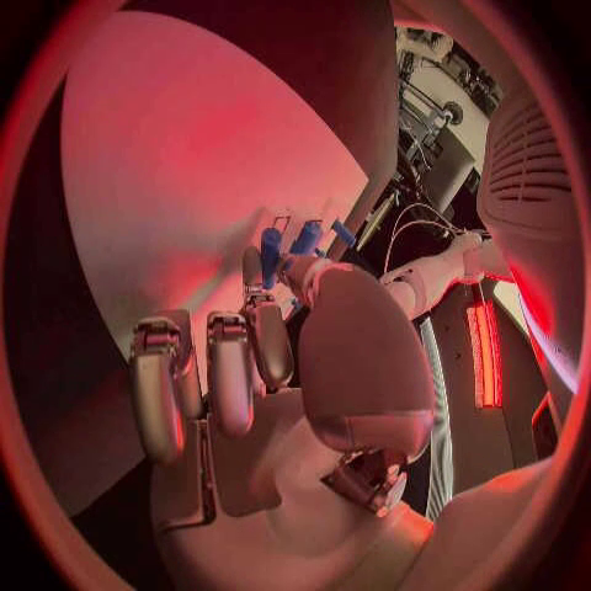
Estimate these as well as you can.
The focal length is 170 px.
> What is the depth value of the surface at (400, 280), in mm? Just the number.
350
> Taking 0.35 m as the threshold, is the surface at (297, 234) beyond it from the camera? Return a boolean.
False
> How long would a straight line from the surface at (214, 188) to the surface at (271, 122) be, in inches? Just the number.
1.6
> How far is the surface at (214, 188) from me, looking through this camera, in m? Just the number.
0.072
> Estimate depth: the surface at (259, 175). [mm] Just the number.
88
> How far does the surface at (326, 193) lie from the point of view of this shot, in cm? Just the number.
17.5
